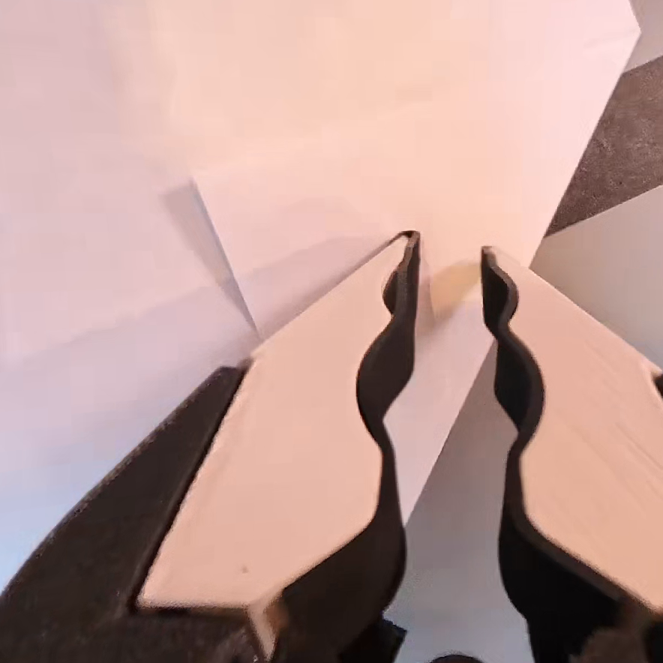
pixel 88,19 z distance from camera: 5.9 inches
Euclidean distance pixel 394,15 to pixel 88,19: 2.7 inches
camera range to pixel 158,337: 6.1 inches
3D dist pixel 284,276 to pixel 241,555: 3.5 inches
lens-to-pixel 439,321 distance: 6.1 inches
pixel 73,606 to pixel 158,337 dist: 3.5 inches
